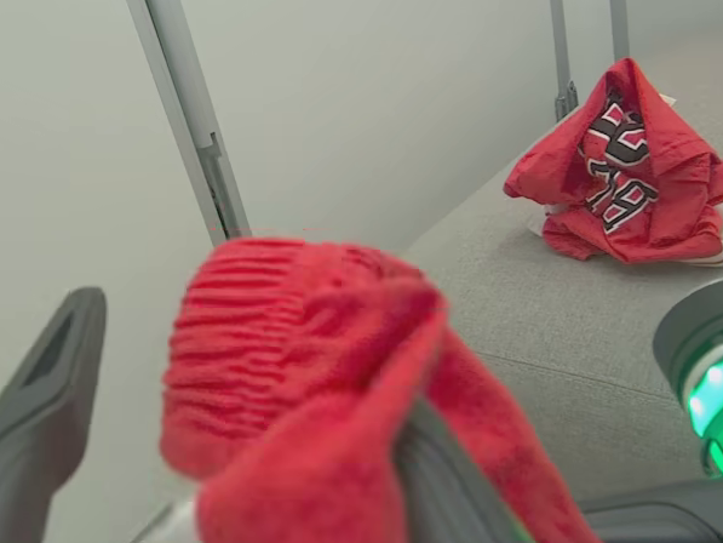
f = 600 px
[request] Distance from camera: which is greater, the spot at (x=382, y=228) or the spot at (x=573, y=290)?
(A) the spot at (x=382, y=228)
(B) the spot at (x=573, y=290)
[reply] A
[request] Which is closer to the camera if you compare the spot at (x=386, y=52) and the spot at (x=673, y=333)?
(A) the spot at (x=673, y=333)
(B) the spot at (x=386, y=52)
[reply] A
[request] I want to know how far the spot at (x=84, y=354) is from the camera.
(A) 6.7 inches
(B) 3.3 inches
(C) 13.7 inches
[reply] B
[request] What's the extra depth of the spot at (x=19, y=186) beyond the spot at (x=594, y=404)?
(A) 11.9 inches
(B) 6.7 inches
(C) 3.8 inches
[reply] C
